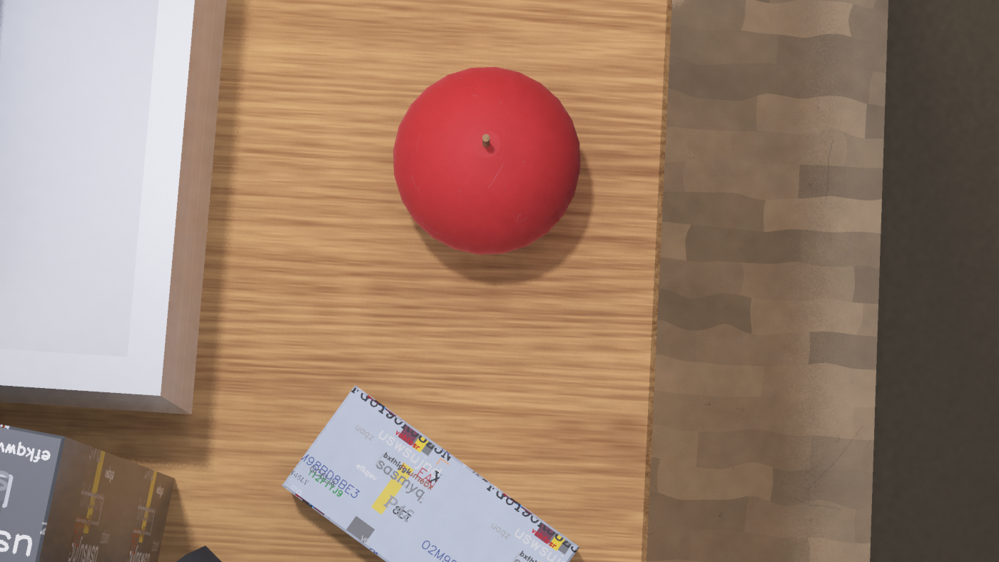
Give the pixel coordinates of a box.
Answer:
(414,494)

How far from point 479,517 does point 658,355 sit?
902mm

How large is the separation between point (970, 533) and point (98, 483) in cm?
73.9

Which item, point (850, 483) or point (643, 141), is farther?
point (850, 483)

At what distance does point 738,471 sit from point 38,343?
3.000 feet

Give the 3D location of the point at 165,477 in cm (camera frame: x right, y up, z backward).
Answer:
(-11.4, -6.7, -79.5)

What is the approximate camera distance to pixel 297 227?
83.0 cm

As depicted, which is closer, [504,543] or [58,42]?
[504,543]

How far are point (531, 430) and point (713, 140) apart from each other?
35.58 inches

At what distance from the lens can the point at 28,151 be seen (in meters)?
0.83

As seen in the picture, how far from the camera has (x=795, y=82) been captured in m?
1.70

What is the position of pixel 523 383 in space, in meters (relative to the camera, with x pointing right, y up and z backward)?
(0.008, -0.036, -0.822)

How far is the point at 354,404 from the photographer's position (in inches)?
31.04

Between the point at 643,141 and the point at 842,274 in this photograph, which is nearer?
the point at 643,141

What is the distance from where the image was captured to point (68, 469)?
0.63 metres

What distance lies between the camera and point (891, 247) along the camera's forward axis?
163.5 centimetres

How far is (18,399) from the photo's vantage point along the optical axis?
0.80 m

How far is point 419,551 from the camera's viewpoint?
2.564 ft
